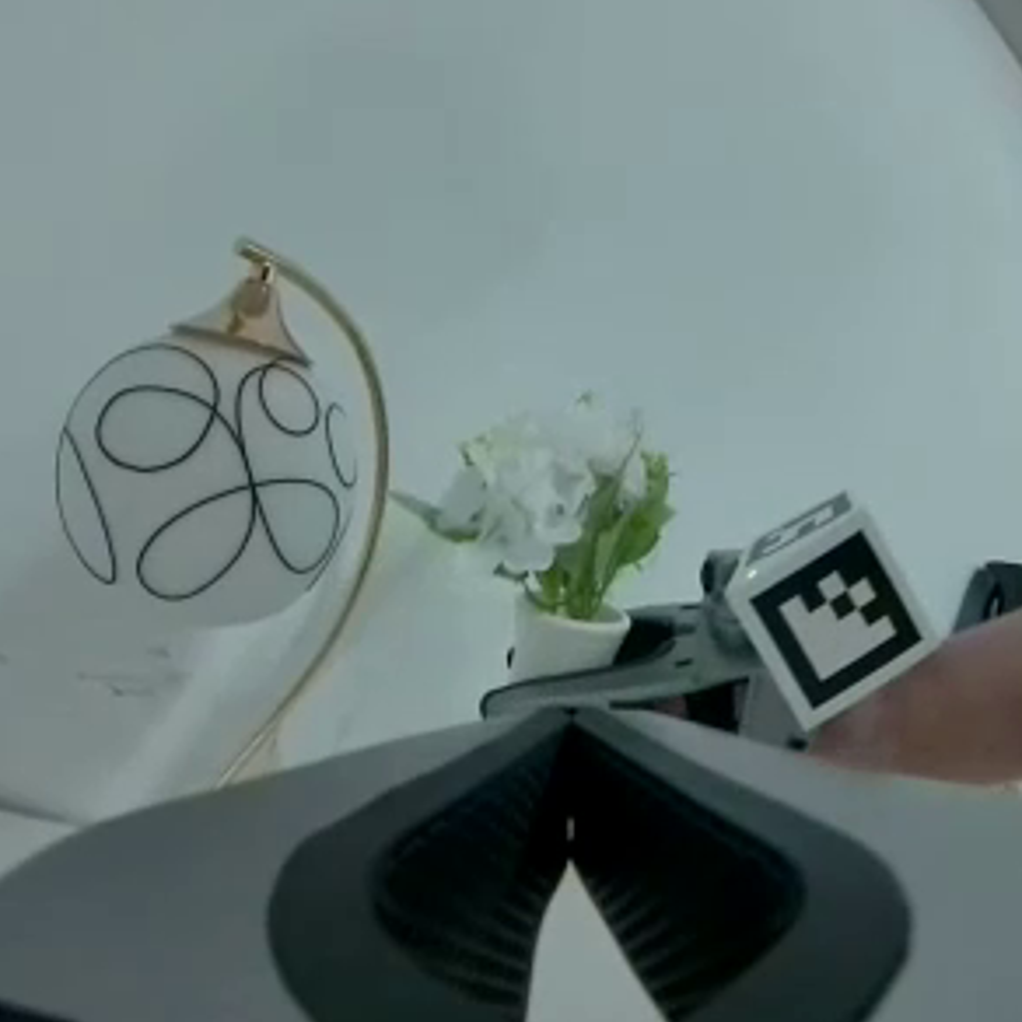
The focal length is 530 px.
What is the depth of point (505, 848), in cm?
7.5
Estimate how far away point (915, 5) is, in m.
0.726
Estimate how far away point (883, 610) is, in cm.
17.5
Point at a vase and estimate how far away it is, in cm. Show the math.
Pixel: (551, 645)
Edge pixels: (517, 636), (622, 643)
Span in pixels = √((622 - 517)² + (643 - 636)²) = 105 px
Real span ≈ 4.9 cm
Distance from the camera = focal length · real span / span in pixels = 530 · 4.9 / 105 = 24.7 cm
